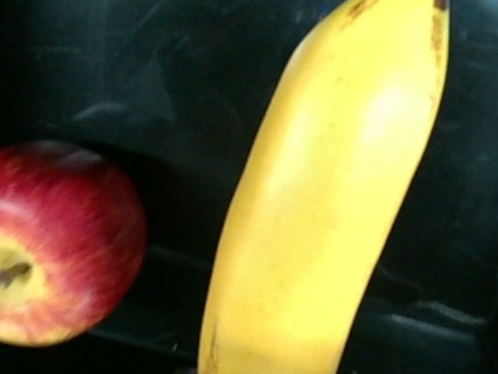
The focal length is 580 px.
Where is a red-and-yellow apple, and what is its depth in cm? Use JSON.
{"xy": [36, 242], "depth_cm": 18.7}
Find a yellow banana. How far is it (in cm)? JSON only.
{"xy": [311, 287], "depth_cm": 12.7}
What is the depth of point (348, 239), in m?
0.12
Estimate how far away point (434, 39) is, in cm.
12.0
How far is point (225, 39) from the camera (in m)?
0.23
